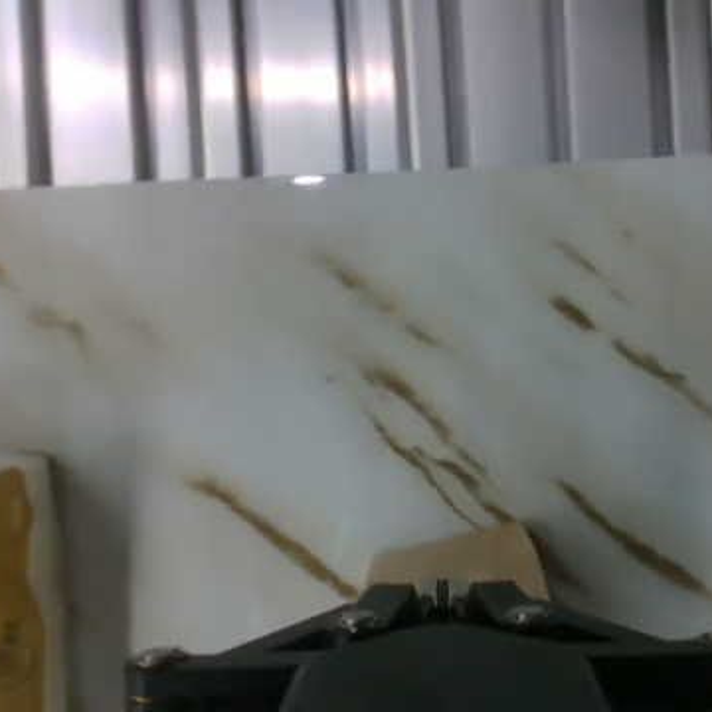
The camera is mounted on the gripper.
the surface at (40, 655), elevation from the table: 0.022 m
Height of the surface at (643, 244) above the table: 0.000 m
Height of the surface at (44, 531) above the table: 0.015 m
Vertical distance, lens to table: 0.340 m
